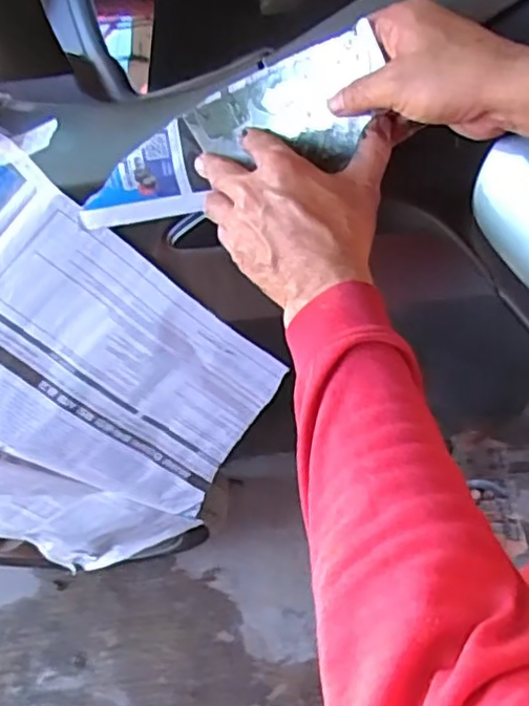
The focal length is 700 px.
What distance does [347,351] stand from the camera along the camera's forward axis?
0.386 meters

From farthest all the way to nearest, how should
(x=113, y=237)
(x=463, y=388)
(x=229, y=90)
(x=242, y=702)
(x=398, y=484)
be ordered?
(x=242, y=702) > (x=463, y=388) > (x=113, y=237) > (x=229, y=90) > (x=398, y=484)

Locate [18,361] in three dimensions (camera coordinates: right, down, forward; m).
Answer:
(-0.224, 0.007, 0.647)

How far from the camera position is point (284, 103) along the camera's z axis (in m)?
0.499

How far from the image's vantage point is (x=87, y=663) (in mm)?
1266

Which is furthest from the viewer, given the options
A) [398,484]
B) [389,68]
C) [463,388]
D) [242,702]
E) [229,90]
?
[242,702]

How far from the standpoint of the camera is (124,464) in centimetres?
71.5

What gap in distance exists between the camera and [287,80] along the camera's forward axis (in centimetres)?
49.4

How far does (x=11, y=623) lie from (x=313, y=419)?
3.677 ft

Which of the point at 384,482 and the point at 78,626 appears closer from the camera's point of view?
the point at 384,482

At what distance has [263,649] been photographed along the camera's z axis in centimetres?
128.5

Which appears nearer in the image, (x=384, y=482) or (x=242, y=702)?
(x=384, y=482)

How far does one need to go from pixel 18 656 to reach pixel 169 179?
105.1 cm

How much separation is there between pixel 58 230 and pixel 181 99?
0.489ft

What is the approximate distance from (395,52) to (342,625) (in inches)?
13.08

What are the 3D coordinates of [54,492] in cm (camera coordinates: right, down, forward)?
(-23.6, 15.6, 80.4)

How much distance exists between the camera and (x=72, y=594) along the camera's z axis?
130.1 centimetres

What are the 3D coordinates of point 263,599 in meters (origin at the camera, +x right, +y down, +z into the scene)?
(0.000, 0.455, 1.319)

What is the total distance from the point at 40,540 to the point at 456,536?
713mm

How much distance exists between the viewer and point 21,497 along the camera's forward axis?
0.825m

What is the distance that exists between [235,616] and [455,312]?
0.876m

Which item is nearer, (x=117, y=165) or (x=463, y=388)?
(x=117, y=165)

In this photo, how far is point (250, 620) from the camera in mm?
1303
